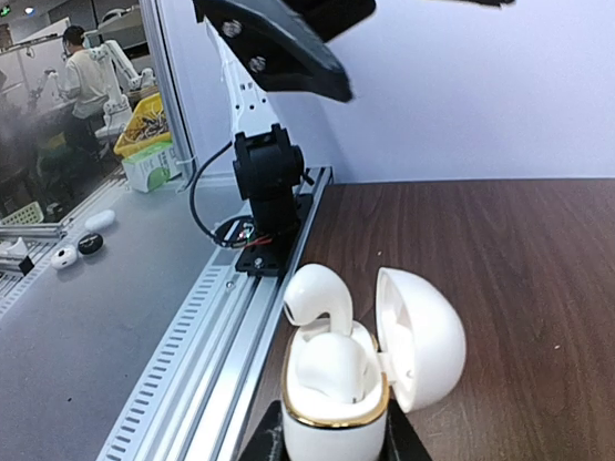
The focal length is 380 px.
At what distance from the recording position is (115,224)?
0.655 m

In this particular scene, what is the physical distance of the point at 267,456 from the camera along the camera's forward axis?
0.067 meters

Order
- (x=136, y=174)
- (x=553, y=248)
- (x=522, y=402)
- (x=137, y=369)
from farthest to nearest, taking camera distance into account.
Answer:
(x=136, y=174) > (x=553, y=248) > (x=137, y=369) > (x=522, y=402)

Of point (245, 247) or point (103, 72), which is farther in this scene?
point (103, 72)

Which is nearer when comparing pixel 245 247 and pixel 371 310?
pixel 371 310

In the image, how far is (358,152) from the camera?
0.676 m

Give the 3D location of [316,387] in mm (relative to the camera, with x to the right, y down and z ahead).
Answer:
(2, 31, 70)

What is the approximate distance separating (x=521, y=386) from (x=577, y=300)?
139 millimetres

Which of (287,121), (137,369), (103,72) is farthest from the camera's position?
(103,72)

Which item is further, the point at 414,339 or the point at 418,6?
the point at 418,6

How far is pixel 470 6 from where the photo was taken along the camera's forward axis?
0.489m

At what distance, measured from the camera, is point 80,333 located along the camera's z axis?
0.415 metres

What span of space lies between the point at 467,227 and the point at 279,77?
1.365ft

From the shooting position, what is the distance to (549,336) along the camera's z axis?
1.017 ft

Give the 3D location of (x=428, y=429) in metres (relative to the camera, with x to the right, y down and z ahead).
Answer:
(0.096, 0.162, 0.265)

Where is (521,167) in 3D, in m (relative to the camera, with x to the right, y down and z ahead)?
(0.400, -0.115, 0.619)

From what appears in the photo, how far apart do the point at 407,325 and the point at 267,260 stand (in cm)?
40.0

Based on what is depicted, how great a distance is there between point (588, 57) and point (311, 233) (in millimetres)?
574

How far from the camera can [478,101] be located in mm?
575

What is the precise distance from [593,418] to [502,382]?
93 mm

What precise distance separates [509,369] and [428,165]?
0.443 metres

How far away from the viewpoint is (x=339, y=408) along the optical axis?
6.6 centimetres

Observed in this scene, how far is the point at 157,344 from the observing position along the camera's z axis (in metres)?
0.389
